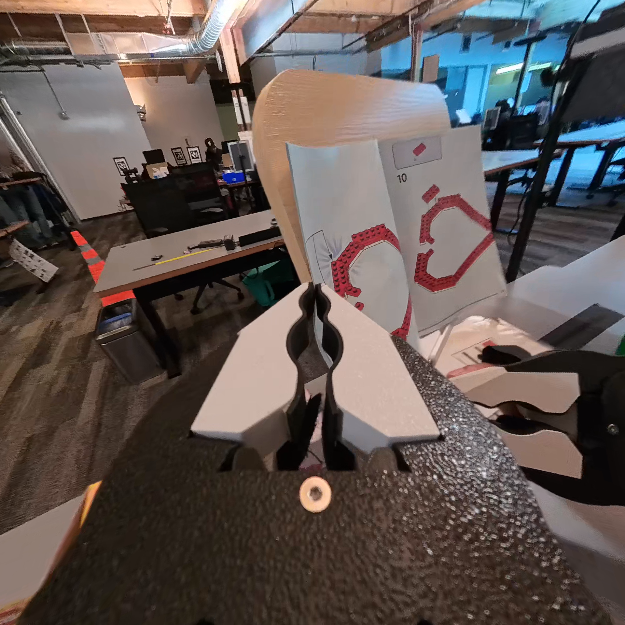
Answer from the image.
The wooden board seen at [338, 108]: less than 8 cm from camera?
no
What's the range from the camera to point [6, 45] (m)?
about 3.945 m
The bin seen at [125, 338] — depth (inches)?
about 58.2 in
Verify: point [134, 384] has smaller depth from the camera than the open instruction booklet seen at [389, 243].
no
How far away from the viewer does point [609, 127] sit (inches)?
about 131.0 in
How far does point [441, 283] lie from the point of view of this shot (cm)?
about 24.0 cm
